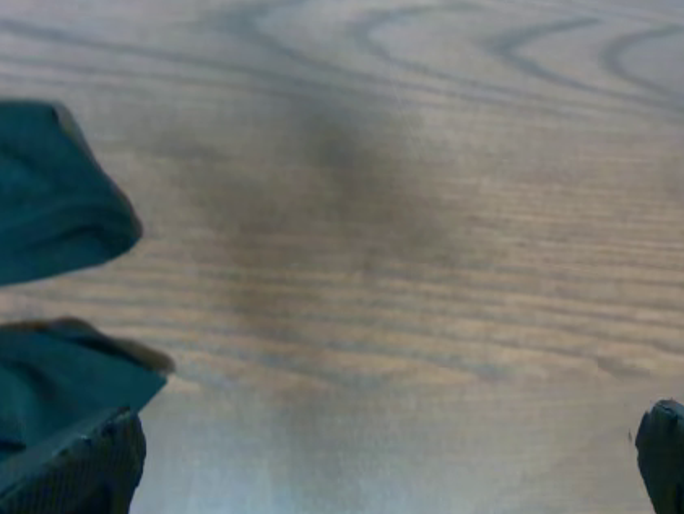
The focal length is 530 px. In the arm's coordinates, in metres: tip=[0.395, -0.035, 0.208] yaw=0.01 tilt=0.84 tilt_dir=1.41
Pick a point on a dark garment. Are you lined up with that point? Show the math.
Dark garment: at (2, 210)
Going straight down, the gripper lands at: (317, 440)
Error right in the image: about -0.177 m
Error up in the image: about 0.113 m
Image right, in the arm's axes = (cos(yaw), sin(yaw)) = (cos(0.01), sin(0.01)) = (1.000, 0.010)
Image up, in the arm's axes = (-sin(yaw), cos(yaw)) = (-0.010, 1.000)
Move = error right * image right + error up * image up = -0.177 * (1.000, 0.010) + 0.113 * (-0.010, 1.000) = (-0.178, 0.111) m
Goal = tip + move = (0.395, -0.035) + (-0.178, 0.111) = (0.217, 0.076) m
Length of the move = sqrt((-0.178)^2 + 0.111^2) = 0.210 m
Lined up (within 0.02 m)? 0.210 >= 0.02, so no
